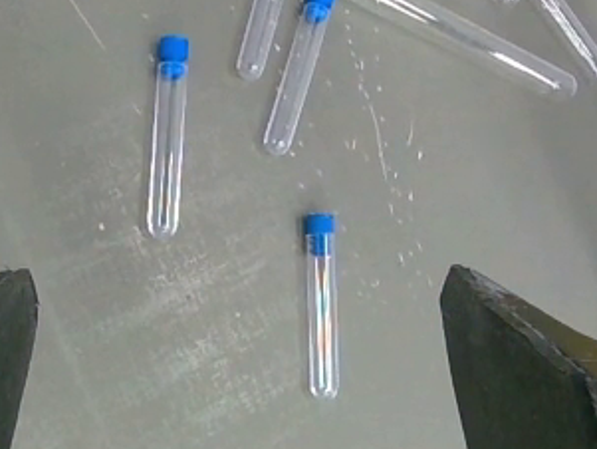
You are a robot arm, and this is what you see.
Question: distance camera the spot at (548, 118)
Measure in inches.
Answer: 17.7

Question: distance camera the spot at (14, 118)
Measure in inches.
Answer: 12.1

Question: distance camera the spot at (379, 12)
Measure in inches.
Answer: 15.7

Question: distance camera the spot at (403, 106)
Measure in inches.
Answer: 15.8

Question: distance camera the spot at (427, 217)
Measure in inches.
Answer: 15.9

